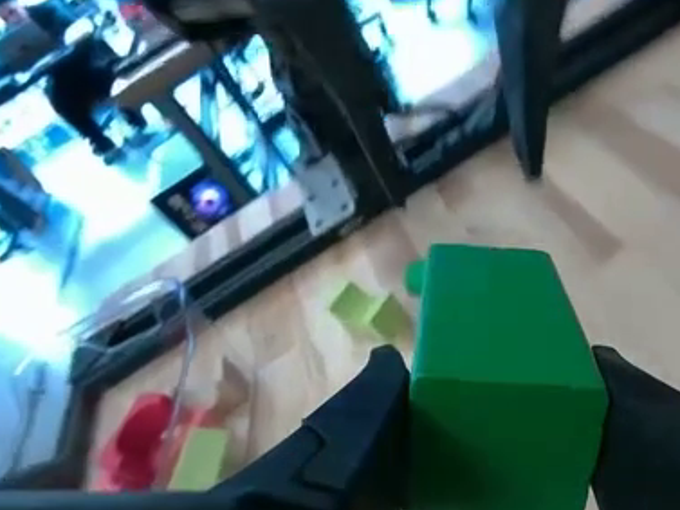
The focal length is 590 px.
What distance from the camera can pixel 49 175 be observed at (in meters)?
4.037

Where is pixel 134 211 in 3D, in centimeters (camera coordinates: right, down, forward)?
(-112.5, -23.8, 350.5)

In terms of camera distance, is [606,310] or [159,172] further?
[159,172]

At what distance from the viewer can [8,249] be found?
4078mm

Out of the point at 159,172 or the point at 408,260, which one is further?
the point at 159,172

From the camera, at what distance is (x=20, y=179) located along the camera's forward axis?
3951 millimetres

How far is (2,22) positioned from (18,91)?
0.386 metres

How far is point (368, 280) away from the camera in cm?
52.6

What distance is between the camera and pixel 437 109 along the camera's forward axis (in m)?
0.630

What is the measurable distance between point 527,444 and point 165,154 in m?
2.283

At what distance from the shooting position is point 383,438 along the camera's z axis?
0.073m

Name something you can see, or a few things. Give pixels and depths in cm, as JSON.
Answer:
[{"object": "green block", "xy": [498, 381], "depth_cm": 8.2}]

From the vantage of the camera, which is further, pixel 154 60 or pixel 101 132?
pixel 101 132

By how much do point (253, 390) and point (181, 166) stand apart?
1.676 meters

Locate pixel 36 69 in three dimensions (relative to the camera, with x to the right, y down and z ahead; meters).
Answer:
(-1.684, -1.047, 3.653)

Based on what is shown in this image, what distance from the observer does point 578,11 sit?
2.081 ft

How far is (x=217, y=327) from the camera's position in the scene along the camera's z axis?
0.607m

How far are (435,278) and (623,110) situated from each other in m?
0.464
